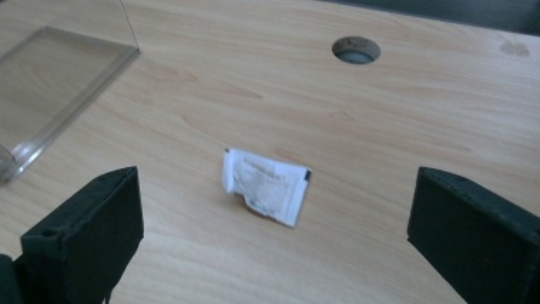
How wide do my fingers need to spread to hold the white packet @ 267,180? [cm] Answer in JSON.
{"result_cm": 6.0}
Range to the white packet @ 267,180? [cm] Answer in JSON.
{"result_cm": 23.2}
